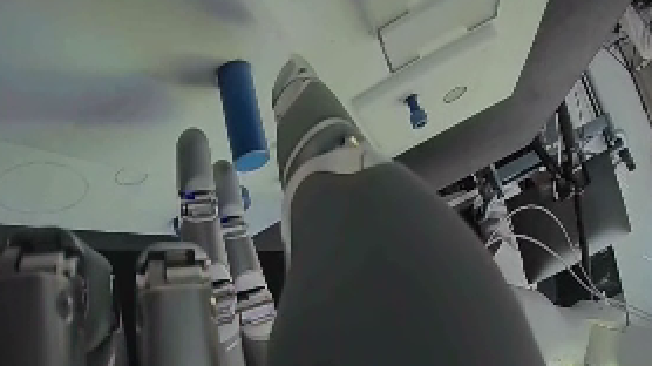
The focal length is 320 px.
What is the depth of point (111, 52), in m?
0.106
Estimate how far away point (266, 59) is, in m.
0.150
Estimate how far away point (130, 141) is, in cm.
16.0
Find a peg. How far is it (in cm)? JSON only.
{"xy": [245, 113], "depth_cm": 12.9}
